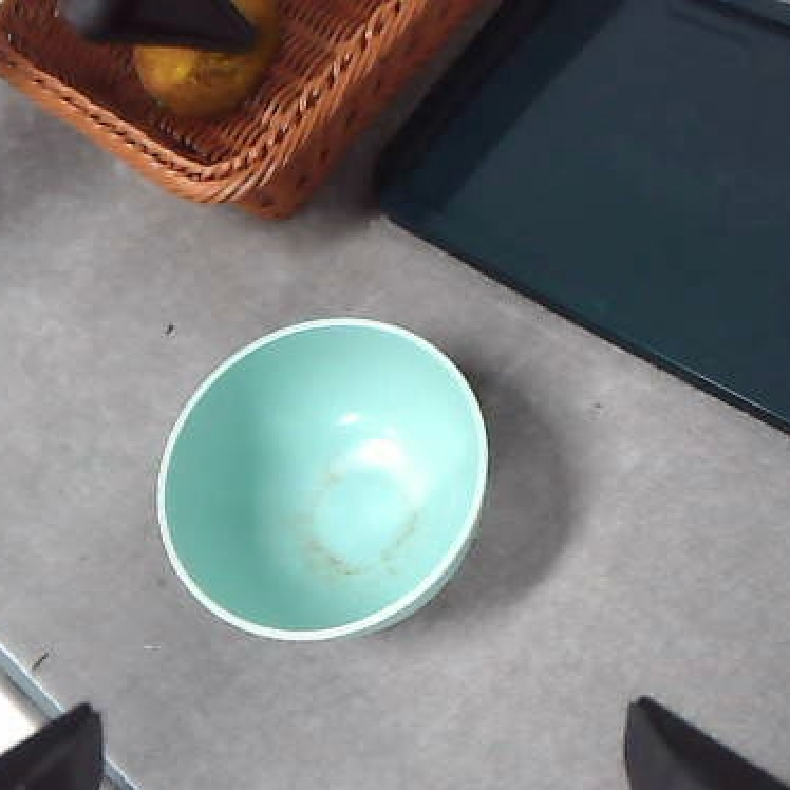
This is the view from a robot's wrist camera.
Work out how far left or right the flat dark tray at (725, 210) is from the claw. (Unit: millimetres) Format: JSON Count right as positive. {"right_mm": 143}
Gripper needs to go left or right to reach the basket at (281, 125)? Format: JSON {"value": "left"}
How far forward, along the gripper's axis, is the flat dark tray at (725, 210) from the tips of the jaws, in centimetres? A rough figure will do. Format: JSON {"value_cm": 29}
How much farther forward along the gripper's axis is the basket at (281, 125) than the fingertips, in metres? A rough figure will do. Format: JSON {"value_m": 0.30}
